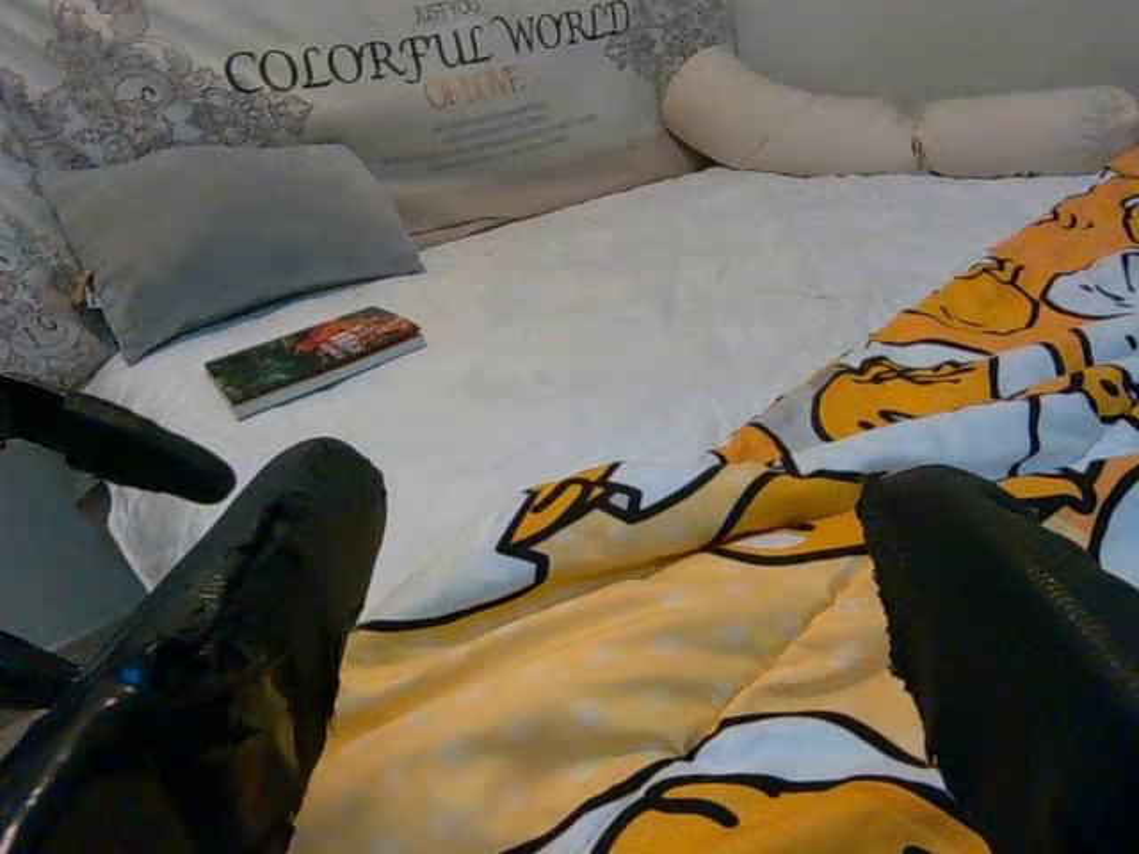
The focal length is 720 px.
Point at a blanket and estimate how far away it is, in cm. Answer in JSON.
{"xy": [678, 685], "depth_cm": 29.1}
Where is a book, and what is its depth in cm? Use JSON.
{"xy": [267, 374], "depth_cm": 73.8}
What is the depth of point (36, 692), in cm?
18.5
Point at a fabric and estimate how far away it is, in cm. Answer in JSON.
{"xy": [1061, 132], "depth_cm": 97.7}
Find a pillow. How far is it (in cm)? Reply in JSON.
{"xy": [196, 235], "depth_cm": 88.0}
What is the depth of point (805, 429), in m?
0.469
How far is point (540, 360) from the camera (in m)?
0.680
